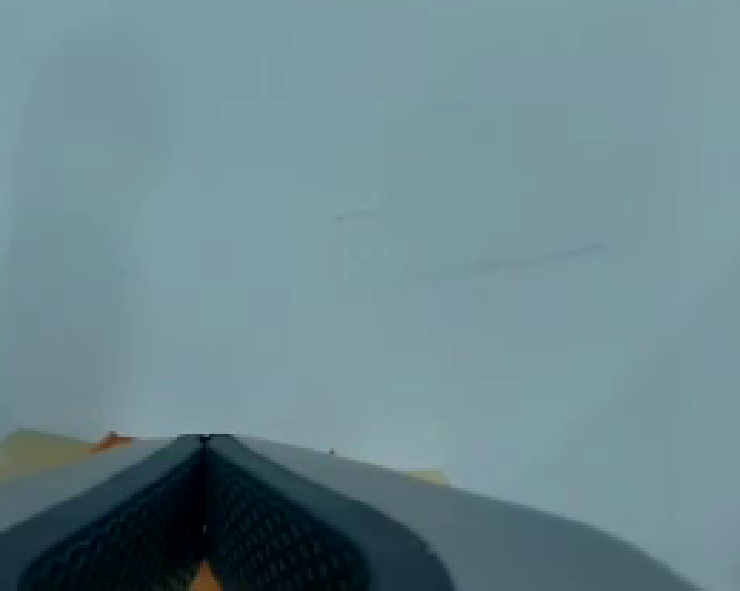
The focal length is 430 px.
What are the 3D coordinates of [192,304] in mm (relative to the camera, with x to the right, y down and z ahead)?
(-205, 14, 481)

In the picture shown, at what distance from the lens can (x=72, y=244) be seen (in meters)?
0.460

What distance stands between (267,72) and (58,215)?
332 mm

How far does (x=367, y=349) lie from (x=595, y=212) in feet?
0.948

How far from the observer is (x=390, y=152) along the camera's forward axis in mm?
458

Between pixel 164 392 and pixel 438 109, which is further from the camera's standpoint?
pixel 164 392

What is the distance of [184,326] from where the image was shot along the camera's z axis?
48.5cm

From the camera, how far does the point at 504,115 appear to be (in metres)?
0.456

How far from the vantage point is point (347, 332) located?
492 mm

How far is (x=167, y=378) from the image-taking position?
49.6 cm

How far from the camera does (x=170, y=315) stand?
482 millimetres

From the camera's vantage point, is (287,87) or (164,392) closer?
(287,87)

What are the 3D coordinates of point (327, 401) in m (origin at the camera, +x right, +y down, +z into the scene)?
(-0.046, 0.122, 0.506)

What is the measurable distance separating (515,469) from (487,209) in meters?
0.302

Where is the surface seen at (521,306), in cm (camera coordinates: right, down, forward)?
(16.4, 1.4, 49.4)

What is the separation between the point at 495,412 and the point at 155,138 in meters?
0.509

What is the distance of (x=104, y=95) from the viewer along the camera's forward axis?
427 millimetres

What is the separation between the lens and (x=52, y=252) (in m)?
0.461

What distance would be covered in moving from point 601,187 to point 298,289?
0.350 meters

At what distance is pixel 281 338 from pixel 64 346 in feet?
1.003
